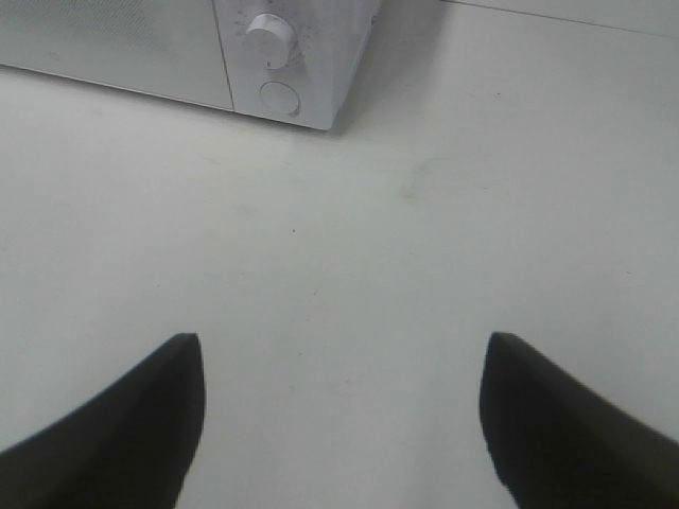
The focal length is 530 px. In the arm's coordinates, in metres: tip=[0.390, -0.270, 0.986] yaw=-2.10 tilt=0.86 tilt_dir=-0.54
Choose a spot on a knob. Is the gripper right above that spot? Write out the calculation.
Knob: pixel (271, 32)
Where the gripper would land: (326, 467)
Error right in the picture ≈ -0.044 m
Error up in the picture ≈ 0.281 m
Picture right, in the arm's axes = (cos(yaw), sin(yaw)) = (cos(-2.10), sin(-2.10)) = (-0.505, -0.863)
Picture up, in the arm's axes = (-sin(yaw), cos(yaw)) = (0.863, -0.505)
Move = error right × picture right + error up × picture up = -0.044 × (-0.505, -0.863) + 0.281 × (0.863, -0.505) = (0.265, -0.104) m
Goal = tip + move = (0.390, -0.270) + (0.265, -0.104) = (0.655, -0.374) m
Length of the move = √(0.265² + (-0.104)²) = 0.285 m
Lined up (within 0.02 m)? 0.285 ≥ 0.02, so no
